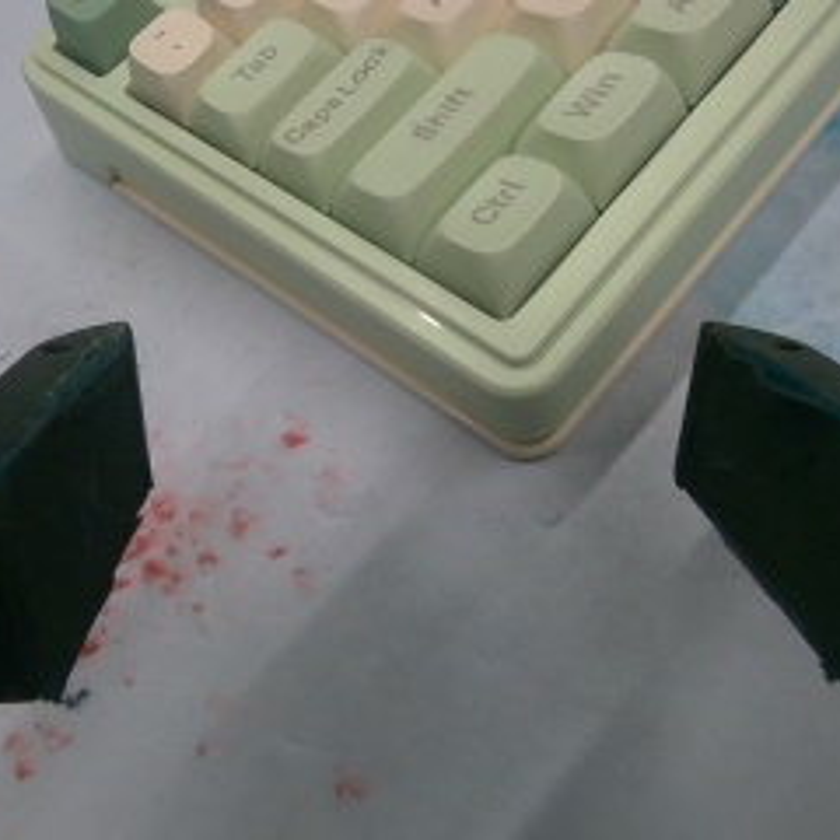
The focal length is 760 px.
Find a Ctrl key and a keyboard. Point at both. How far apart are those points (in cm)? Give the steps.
Ctrl key: at (516, 222), depth: about 10.8 cm
Keyboard: at (474, 169), depth: about 11.9 cm
Difference across the image: about 1.2 cm
Depth difference = 11.9 - 10.8 = 1.1 cm
Distance = sqrt(difference across the image^2 + depth difference^2) = sqrt(1.2^2 + 1.1^2) = 1.6 cm
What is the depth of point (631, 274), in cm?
11.0
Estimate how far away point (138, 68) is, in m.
0.14
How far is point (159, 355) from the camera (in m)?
0.16
